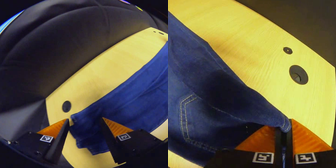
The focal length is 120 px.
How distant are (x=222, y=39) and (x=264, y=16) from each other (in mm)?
183

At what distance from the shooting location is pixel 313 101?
0.227 m

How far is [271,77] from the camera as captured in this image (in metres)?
0.221

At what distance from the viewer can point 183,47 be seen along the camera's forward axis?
160 mm

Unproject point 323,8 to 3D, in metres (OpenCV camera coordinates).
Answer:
(0.164, -0.207, 0.203)

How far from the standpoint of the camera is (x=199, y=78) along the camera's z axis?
0.507 feet

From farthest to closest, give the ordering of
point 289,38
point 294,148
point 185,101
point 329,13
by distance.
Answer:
1. point 289,38
2. point 329,13
3. point 185,101
4. point 294,148

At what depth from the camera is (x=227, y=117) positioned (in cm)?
15.0

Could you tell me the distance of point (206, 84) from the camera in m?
0.154

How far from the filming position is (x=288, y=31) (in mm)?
321

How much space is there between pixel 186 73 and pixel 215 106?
2.56 inches

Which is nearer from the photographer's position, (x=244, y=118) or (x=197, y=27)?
(x=244, y=118)

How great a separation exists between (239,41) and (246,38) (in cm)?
2.2

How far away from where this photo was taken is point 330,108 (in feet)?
0.768

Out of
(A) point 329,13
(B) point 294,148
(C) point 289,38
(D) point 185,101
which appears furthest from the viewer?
(C) point 289,38

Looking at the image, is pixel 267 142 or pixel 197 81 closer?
pixel 267 142

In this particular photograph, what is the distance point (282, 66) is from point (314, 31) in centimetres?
16.6

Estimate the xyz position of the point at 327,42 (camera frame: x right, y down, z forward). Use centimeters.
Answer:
(21.8, -13.4, 28.3)

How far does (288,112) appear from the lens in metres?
0.197

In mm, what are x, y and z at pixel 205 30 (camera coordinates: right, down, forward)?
(-103, -118, 217)

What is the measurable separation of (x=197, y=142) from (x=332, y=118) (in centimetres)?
26.4

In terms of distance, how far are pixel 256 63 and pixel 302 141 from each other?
0.567 ft

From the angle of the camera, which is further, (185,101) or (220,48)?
(220,48)
